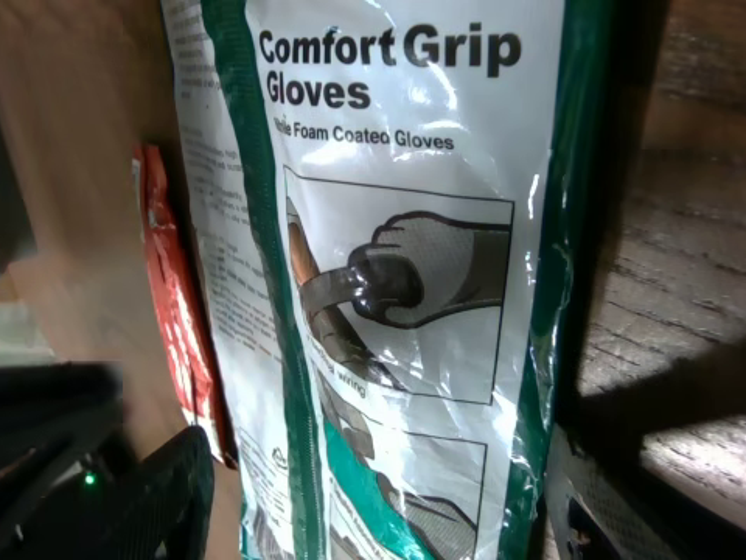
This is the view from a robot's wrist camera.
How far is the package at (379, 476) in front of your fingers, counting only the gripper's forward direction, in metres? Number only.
0.010
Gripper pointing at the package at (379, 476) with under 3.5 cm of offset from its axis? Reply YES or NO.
YES.
